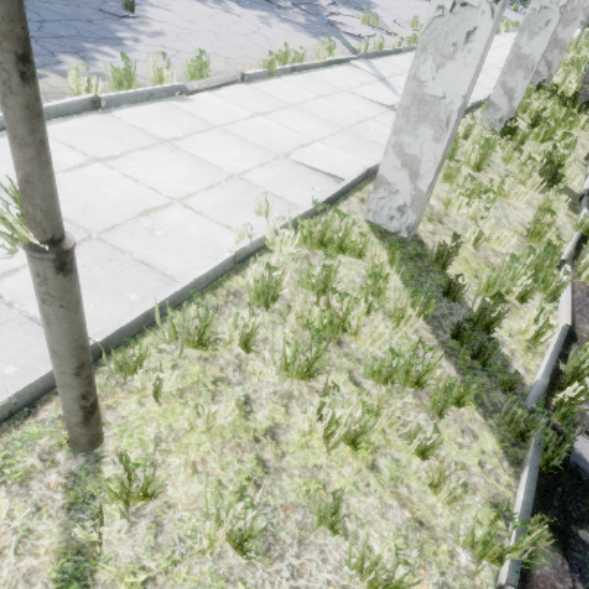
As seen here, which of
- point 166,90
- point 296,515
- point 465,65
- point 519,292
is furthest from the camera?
point 166,90

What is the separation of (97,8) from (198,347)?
366 inches

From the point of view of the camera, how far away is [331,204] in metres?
5.77

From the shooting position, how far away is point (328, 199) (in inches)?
220

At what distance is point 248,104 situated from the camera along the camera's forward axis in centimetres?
787

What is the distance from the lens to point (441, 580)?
2.36m

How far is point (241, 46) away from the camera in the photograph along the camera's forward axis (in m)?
10.6

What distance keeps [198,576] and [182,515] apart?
13.5 inches

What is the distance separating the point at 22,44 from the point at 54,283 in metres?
0.83

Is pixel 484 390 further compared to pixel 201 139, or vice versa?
pixel 201 139

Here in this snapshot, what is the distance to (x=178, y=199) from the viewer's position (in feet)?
16.8

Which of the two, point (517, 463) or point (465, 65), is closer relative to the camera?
point (517, 463)

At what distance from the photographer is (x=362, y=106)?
30.4 feet

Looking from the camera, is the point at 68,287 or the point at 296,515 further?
the point at 296,515

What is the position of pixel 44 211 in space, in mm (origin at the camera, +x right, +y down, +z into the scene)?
(-876, -277, 1854)

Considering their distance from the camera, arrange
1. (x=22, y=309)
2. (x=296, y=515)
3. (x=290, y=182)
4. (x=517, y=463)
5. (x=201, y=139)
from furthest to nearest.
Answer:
(x=201, y=139), (x=290, y=182), (x=22, y=309), (x=517, y=463), (x=296, y=515)

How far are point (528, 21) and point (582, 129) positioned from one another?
15.9 feet

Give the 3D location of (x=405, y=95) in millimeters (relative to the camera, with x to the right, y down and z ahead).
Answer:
(1132, -1936, 4855)

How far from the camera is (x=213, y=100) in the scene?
7664 millimetres

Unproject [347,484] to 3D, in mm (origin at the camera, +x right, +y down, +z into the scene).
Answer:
(338, 1186, 2771)

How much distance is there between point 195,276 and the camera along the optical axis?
3.93 metres

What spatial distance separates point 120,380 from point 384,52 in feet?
42.4

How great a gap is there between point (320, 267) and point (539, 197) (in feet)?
17.6
